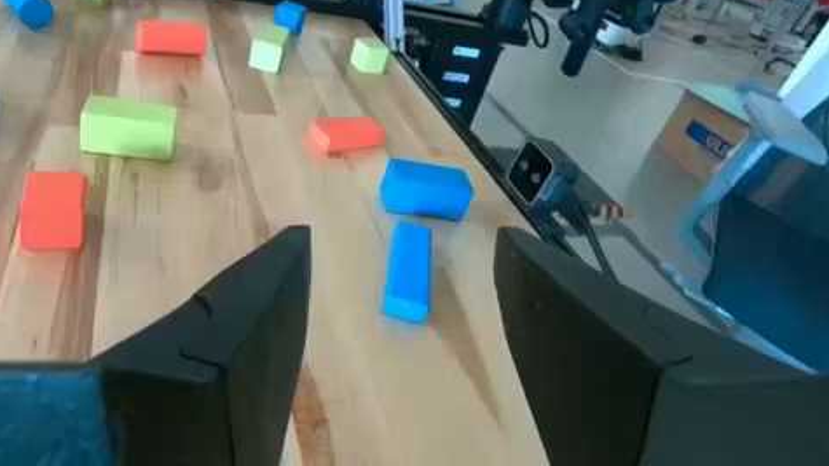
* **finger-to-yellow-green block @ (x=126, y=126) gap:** 0.33 m
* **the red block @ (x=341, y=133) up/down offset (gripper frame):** down: 0.09 m
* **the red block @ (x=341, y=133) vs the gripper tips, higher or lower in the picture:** higher
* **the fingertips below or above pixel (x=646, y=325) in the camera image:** above
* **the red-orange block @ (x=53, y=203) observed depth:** 0.30 m
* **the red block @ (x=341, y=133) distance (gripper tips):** 0.37 m
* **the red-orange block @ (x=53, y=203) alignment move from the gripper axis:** left: 0.18 m, then down: 0.07 m
